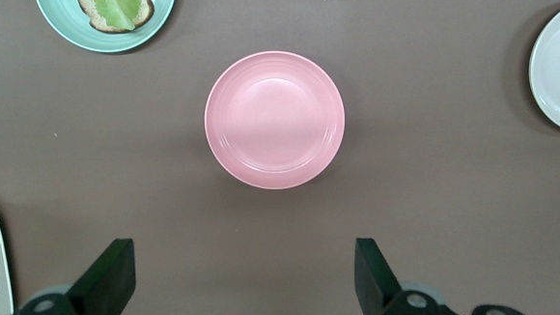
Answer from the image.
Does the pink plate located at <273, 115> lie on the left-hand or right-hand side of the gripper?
Right.

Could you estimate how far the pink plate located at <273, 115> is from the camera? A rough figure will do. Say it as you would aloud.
Fifty-five centimetres.

